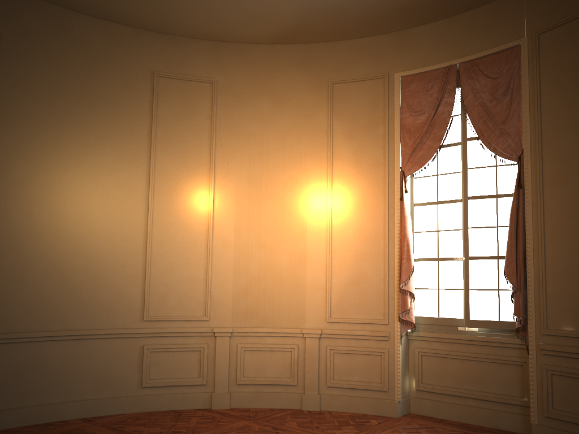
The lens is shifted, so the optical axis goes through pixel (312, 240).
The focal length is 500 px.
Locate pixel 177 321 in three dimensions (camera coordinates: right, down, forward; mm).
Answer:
(-1504, 912, 5593)

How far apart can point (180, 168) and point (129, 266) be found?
48.8 inches

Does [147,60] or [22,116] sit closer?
[22,116]

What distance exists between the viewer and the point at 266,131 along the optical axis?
19.5 feet

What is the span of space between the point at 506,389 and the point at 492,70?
3.17 m

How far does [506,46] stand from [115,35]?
164 inches

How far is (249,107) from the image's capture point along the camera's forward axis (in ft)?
19.5

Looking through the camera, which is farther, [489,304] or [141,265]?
[141,265]

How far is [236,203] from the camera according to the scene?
19.1 feet

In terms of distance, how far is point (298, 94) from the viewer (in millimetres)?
5951

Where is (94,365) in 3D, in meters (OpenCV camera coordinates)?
(-2.27, 1.31, 5.22)

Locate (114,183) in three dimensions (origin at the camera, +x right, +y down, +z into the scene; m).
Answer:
(-2.15, -0.61, 5.45)

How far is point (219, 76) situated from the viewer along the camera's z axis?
594cm

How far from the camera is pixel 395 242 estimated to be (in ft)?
18.0

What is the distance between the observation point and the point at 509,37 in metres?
4.92

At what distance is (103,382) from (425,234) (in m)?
3.80

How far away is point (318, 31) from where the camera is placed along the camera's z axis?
571 cm

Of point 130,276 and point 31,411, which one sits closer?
point 31,411

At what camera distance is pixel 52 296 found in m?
5.05

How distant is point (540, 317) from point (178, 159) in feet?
13.5

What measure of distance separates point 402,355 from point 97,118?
13.7 feet
